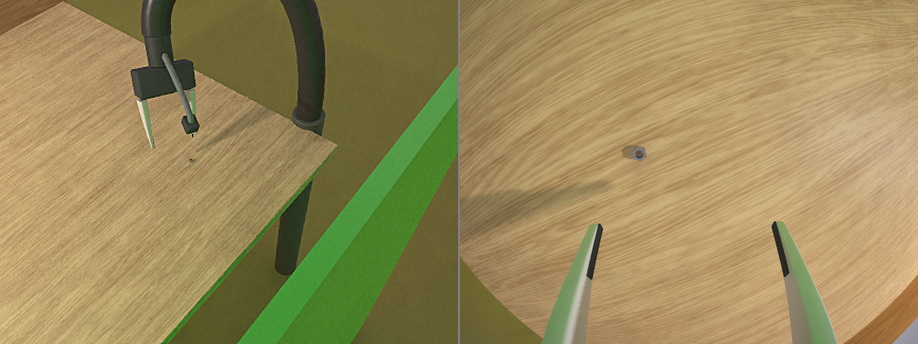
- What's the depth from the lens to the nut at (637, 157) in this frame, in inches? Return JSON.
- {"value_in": 6.3}
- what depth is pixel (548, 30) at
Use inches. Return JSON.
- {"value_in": 4.7}
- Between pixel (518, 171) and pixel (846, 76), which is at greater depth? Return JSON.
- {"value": "pixel (846, 76)"}
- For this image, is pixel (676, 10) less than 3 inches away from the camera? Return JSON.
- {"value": false}
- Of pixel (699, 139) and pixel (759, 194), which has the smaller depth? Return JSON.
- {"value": "pixel (699, 139)"}
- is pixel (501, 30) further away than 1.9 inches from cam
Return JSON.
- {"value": true}
